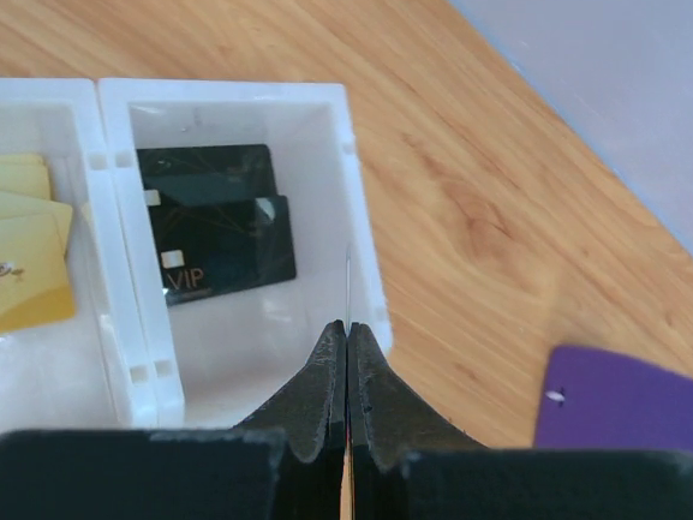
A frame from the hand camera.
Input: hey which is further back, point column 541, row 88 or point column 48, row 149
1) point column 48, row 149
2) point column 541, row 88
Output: 2
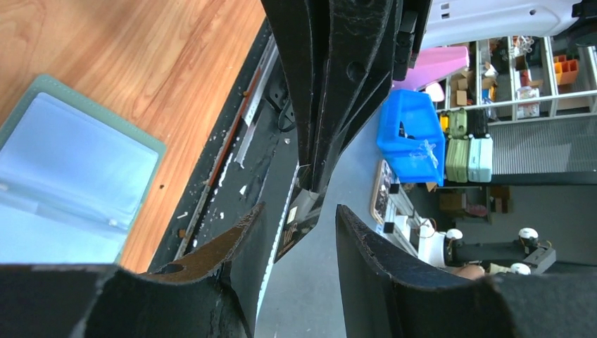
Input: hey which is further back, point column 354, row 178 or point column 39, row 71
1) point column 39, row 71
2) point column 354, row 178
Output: 2
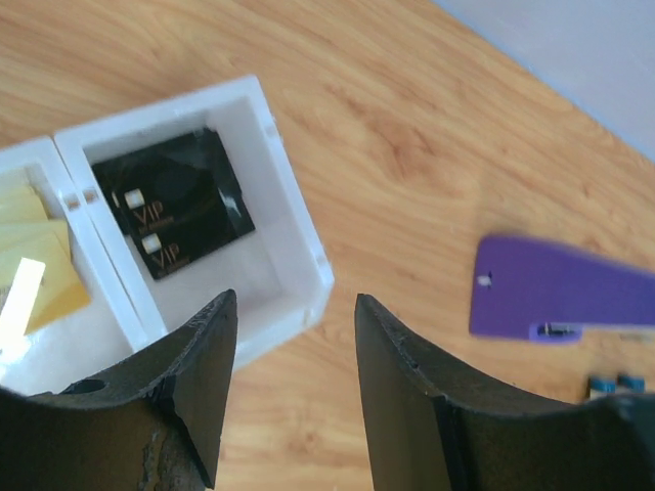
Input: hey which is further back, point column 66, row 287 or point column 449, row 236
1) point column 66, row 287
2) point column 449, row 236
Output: 2
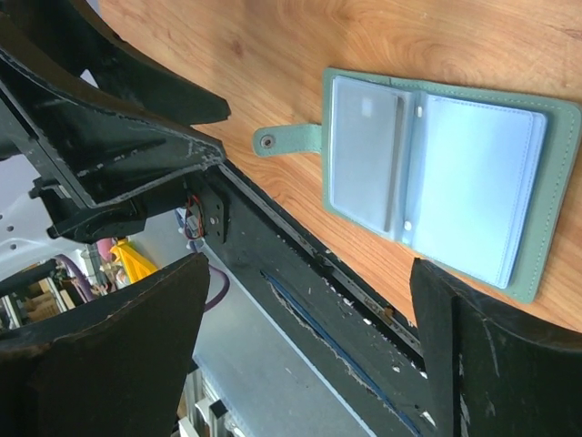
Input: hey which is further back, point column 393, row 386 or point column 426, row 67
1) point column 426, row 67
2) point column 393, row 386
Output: 2
